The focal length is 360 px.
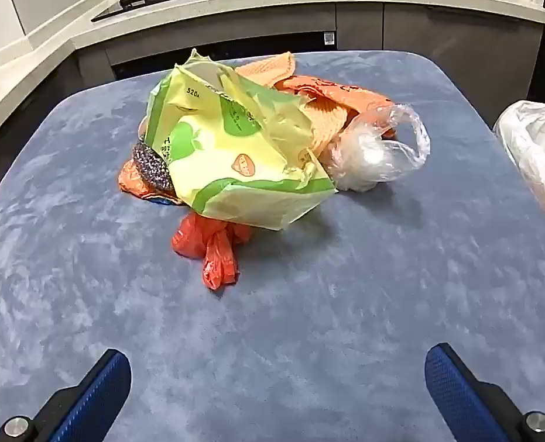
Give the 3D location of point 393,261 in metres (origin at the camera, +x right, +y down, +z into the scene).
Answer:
(0.096, 0.032, 0.274)

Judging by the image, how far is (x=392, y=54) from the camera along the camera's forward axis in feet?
1.800

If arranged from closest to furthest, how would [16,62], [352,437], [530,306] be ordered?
[352,437] < [530,306] < [16,62]

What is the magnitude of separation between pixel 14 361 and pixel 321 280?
0.274 metres

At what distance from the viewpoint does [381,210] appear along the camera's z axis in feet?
1.023

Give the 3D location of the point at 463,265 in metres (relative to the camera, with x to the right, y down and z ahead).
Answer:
(0.157, 0.034, 0.264)

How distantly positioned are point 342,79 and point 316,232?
0.955 feet

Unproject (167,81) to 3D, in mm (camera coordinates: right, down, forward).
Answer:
(-81, -108, 255)

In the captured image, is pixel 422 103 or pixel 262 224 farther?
pixel 422 103

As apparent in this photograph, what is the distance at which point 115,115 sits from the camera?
1.604ft

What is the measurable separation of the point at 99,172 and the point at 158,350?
0.825 feet

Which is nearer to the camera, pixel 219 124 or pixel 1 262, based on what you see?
pixel 219 124

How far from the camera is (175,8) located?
72.7 centimetres

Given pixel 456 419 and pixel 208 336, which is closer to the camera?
pixel 456 419

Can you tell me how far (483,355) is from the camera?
0.695 ft

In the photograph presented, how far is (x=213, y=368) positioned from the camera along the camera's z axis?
22.9cm

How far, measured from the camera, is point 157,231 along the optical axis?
1.045 feet

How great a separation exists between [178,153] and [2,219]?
305 millimetres

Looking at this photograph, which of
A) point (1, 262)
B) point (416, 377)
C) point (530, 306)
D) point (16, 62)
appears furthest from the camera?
point (16, 62)

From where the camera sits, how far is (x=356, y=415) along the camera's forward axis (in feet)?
0.649

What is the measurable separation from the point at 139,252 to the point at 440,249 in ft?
0.851

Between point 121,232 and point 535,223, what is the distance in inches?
15.88

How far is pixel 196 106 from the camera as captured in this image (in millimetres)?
263
